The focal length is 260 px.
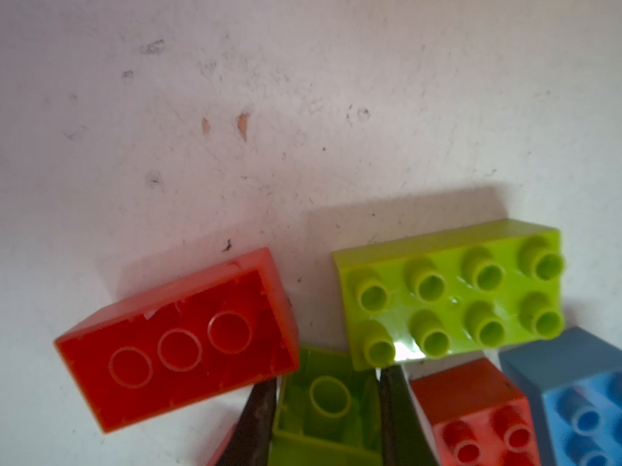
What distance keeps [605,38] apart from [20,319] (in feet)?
0.725

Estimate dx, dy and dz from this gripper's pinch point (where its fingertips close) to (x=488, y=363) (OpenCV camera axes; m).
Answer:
(0.073, -0.003, 0.010)

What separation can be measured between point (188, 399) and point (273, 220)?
0.058m

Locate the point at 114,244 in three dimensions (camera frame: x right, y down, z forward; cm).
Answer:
(-7.1, 0.4, 9.0)

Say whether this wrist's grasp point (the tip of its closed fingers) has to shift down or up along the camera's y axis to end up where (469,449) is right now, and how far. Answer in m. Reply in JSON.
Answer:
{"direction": "down", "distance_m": 0.017}

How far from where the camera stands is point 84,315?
0.095m

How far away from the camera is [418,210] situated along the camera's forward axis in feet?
0.308

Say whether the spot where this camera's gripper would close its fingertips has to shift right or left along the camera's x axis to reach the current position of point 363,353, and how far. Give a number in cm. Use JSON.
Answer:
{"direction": "right", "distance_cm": 2.1}

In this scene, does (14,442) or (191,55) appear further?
(14,442)

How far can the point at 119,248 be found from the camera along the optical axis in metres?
0.091

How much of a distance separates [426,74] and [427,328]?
0.243ft

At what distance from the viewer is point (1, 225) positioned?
8.7 centimetres

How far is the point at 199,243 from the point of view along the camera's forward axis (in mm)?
92

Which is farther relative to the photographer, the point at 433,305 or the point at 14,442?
the point at 14,442

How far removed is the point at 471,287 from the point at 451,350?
0.020 metres

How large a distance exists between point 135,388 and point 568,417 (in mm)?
136

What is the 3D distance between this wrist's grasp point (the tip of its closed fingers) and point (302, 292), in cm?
2.9

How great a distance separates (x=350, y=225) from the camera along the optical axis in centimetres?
9.3

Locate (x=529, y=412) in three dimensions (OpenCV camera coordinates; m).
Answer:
(0.070, 0.054, 0.089)

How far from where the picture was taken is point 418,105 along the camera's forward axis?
0.285 ft

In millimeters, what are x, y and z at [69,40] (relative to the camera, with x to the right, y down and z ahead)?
(-76, -57, 77)

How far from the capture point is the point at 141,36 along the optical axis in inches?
3.08

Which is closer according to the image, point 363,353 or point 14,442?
point 363,353

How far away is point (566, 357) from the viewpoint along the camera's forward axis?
97 mm
